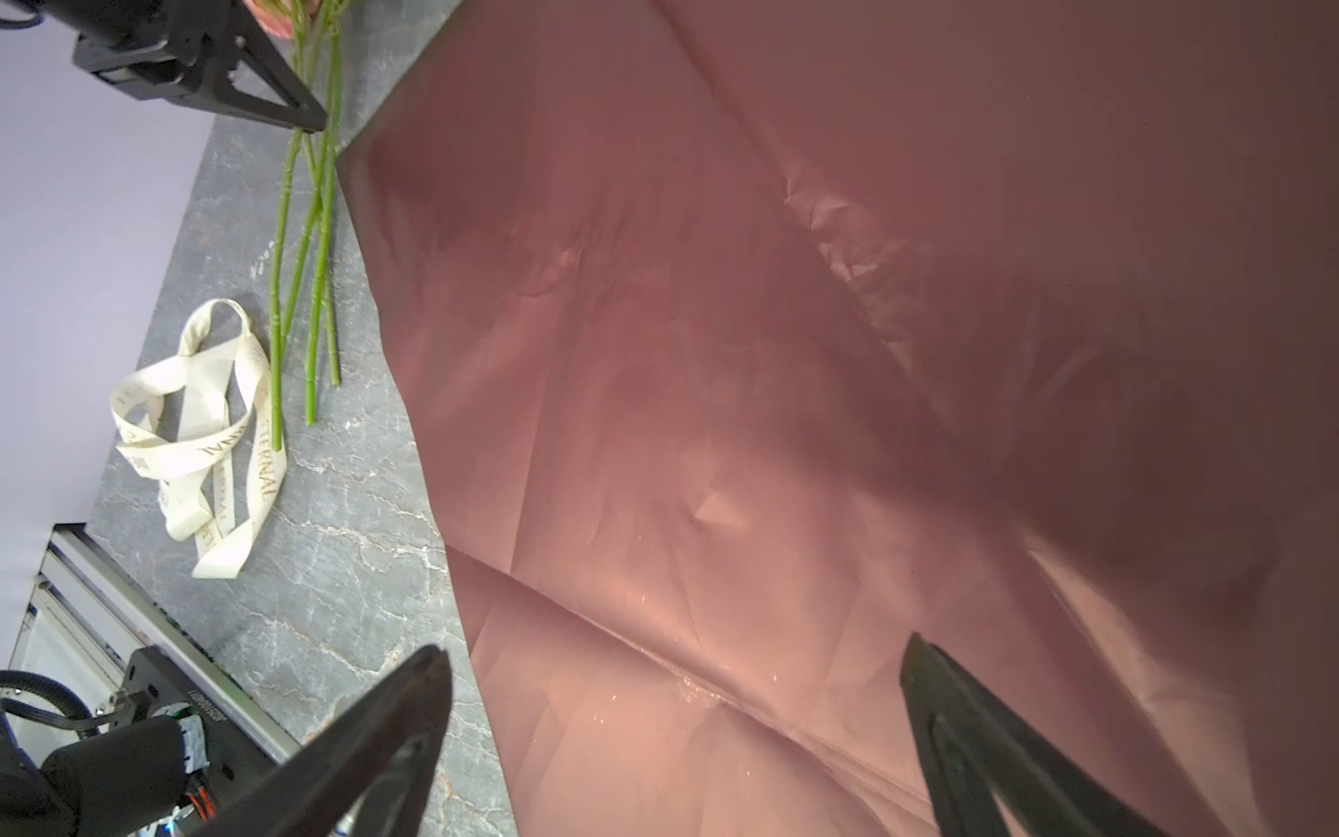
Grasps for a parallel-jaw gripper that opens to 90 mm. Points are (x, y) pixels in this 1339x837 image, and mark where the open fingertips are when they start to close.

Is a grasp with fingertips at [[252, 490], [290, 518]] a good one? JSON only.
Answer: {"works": true}

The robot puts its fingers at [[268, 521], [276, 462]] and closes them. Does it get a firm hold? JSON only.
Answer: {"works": false, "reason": "too_narrow"}

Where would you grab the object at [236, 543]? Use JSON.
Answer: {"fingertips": [[236, 510], [286, 552]]}

